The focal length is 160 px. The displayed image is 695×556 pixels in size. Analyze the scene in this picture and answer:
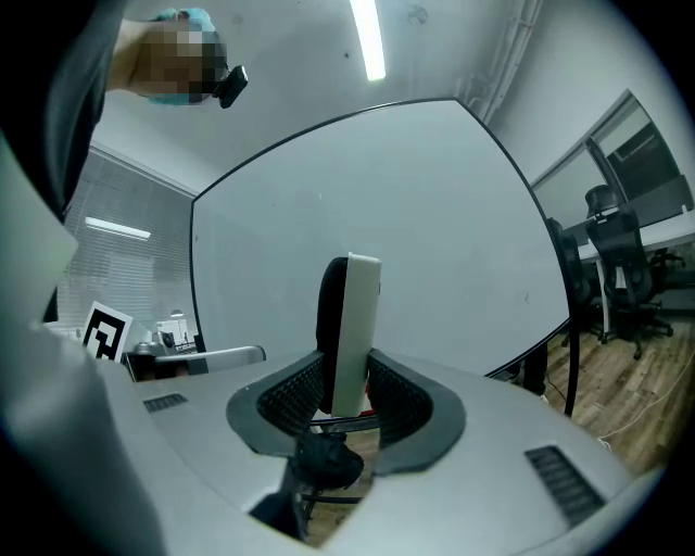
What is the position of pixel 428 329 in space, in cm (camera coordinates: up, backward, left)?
(-12.1, -32.4, -17.2)

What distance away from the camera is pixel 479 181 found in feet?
1.094

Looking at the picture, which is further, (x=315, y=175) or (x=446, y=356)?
(x=315, y=175)

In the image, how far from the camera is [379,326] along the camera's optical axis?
1.127 ft

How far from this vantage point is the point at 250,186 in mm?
463

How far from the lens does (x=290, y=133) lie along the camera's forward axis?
0.572 m

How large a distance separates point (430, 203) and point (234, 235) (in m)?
0.567

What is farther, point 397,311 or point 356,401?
point 397,311

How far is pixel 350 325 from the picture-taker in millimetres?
103

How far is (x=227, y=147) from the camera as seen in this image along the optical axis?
0.658 metres

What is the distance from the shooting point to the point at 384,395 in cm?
8.7

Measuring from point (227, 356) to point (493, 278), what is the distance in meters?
0.491

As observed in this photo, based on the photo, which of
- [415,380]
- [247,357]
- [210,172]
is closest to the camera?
[415,380]

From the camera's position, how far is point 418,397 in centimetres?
6.0

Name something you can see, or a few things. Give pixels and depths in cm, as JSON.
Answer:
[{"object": "eraser", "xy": [353, 327], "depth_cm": 10.3}]

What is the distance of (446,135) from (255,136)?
0.851 metres

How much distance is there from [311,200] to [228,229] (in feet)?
0.984

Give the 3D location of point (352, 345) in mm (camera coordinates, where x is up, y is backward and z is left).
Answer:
(-47, -102, -3)
